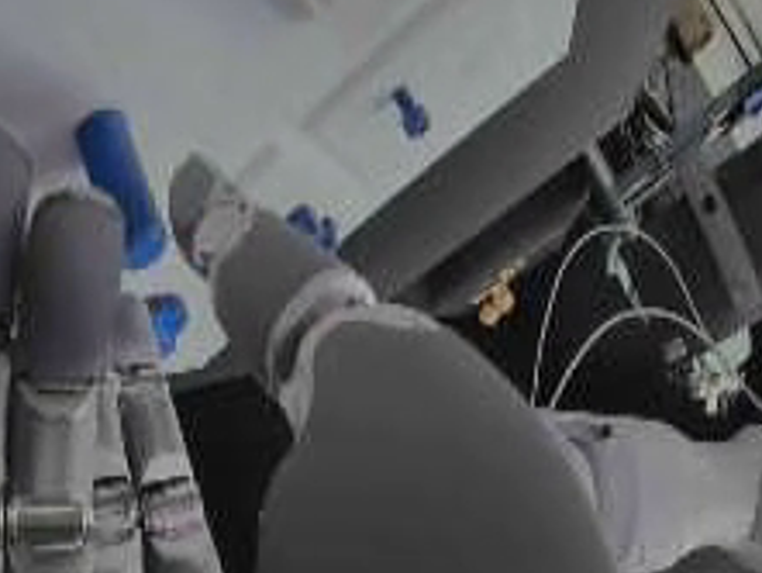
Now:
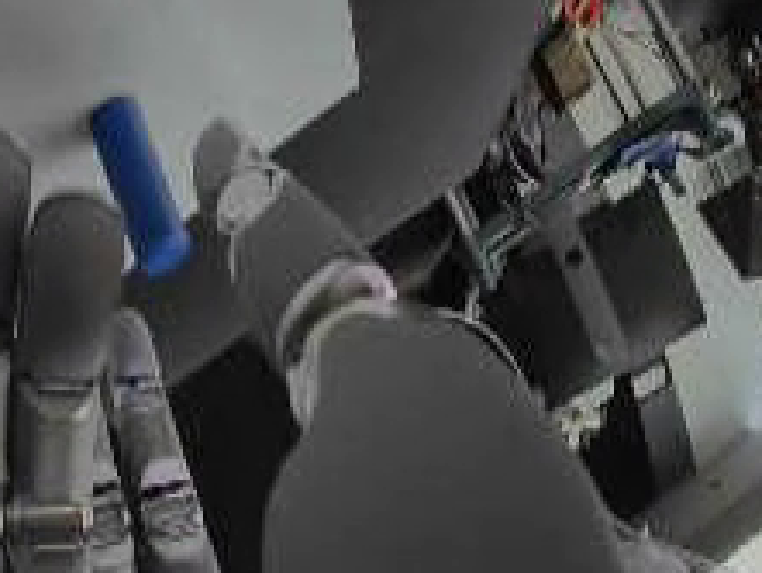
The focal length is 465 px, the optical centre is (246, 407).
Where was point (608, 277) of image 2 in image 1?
[742, 226]
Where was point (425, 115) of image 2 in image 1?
[597, 75]
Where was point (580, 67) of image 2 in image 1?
[701, 17]
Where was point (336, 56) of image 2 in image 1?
[561, 38]
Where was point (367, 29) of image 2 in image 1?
[577, 19]
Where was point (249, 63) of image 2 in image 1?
[525, 43]
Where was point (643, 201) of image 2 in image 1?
out of view
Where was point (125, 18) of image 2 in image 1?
[492, 15]
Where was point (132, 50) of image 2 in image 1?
[487, 32]
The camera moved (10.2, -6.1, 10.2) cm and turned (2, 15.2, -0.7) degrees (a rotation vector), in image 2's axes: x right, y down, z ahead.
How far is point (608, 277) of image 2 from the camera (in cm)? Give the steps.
Match in image 1: (742, 226)
Lens distortion: too large to triangulate
Estimated depth ≈ 83.6 cm
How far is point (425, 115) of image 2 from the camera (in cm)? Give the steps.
Match in image 1: (597, 75)
Lens distortion: too large to triangulate
Estimated depth ≈ 29.0 cm
